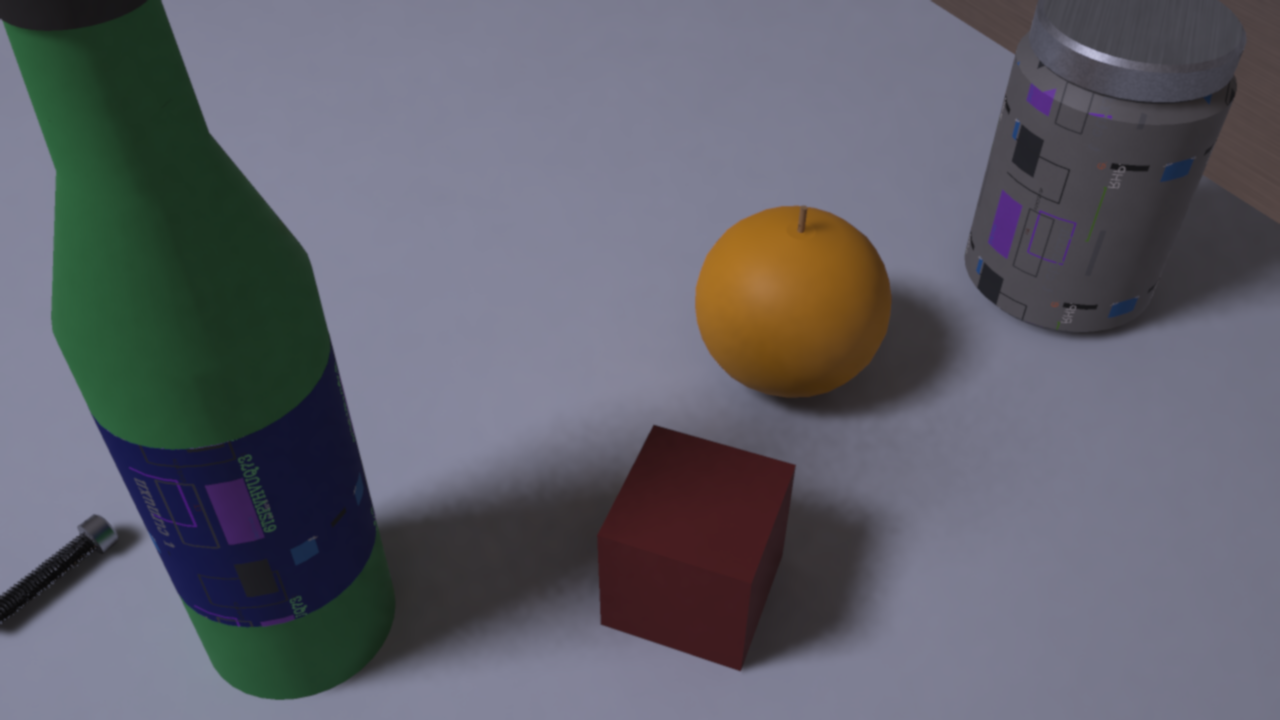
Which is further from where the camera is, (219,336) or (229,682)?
(229,682)

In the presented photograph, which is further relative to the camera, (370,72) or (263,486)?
(370,72)

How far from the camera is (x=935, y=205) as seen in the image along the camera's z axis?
20.88 inches

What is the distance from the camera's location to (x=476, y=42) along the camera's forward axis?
0.637 m

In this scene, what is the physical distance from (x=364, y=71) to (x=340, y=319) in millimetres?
198

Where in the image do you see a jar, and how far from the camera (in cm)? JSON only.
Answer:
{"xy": [1100, 156], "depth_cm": 40.6}

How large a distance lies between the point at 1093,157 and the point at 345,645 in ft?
0.985

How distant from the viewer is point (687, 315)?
47.6 centimetres

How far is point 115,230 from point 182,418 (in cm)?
4.7

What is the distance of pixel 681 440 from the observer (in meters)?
0.363

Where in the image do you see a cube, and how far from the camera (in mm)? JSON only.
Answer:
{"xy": [694, 545], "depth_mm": 334}

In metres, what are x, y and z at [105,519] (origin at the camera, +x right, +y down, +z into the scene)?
(-0.179, 0.053, 0.385)

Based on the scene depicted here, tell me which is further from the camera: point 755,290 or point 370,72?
point 370,72

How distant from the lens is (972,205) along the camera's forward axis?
1.740ft

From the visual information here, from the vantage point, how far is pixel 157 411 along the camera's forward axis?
26.1 centimetres

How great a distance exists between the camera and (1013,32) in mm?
871

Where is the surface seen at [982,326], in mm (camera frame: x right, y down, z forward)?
(140, -14, 471)

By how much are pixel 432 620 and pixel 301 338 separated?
132mm

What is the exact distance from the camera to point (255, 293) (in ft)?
0.848
